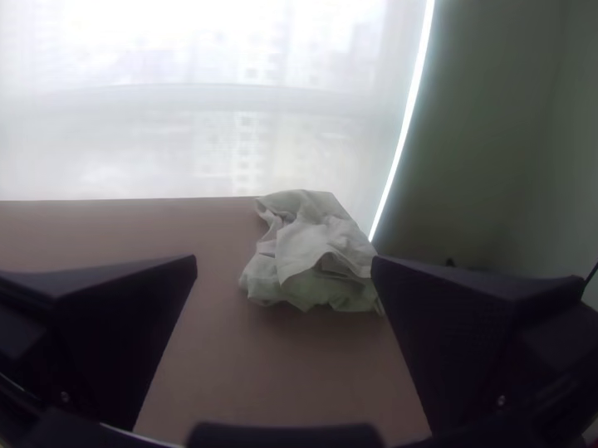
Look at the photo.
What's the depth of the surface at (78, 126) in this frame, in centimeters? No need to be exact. about 51 cm
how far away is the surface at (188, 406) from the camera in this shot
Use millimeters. about 235 mm
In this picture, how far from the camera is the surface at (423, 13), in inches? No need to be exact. about 22 in
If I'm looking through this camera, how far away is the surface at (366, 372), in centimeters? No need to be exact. about 30 cm
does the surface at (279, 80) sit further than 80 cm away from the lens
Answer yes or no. no
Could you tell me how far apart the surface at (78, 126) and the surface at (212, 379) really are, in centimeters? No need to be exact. about 64 cm
